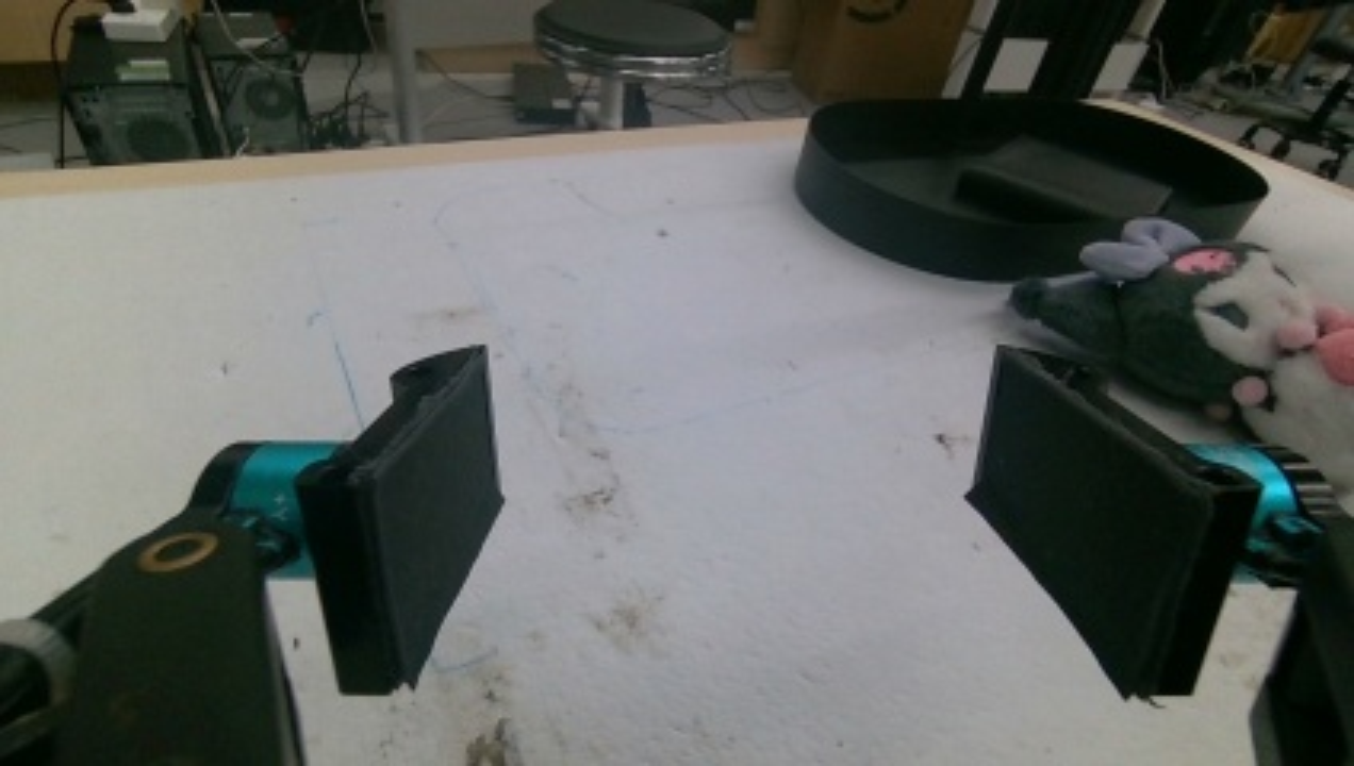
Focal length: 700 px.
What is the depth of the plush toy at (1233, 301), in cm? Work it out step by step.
Actual span ≈ 6.0 cm
Opposite edges: (1180, 396), (1263, 249)
Span in the image = √((1263 − 1180)² + (396 − 249)²) = 169 px
Distance = focal length × actual span / span in the image = 700 × 6.0 / 169 = 24.9 cm
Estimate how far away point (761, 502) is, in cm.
20.3
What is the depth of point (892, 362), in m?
0.266
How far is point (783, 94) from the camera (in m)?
2.544
